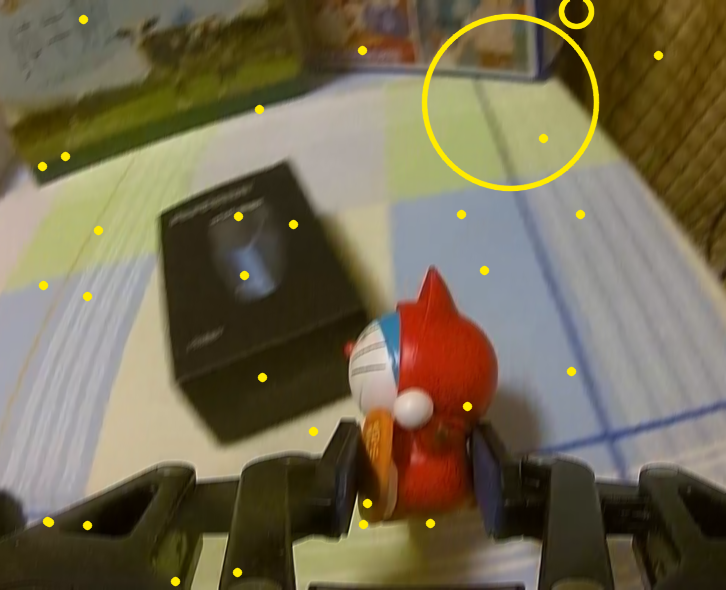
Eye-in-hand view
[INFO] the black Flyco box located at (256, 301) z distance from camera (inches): 8.3
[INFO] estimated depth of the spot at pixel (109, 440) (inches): 9.2
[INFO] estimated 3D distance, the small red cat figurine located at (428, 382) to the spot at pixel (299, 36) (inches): 15.0
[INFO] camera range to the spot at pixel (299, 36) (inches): 16.6
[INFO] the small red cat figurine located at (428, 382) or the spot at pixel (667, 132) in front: small red cat figurine located at (428, 382)
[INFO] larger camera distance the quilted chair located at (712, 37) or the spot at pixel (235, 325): quilted chair located at (712, 37)
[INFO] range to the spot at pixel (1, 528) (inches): 5.5
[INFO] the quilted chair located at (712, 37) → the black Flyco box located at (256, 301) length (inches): 21.0
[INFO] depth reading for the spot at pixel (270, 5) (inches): 15.4
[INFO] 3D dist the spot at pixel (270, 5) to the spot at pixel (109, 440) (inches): 13.3
